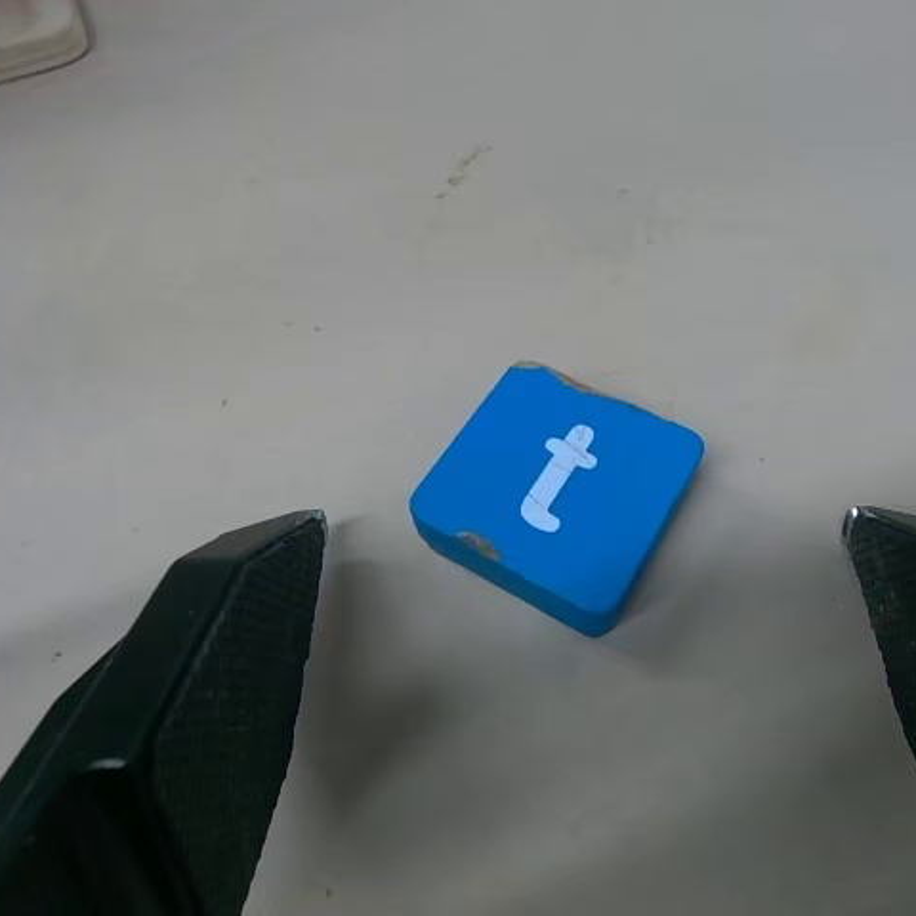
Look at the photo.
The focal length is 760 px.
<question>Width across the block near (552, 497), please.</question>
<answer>31 millimetres</answer>
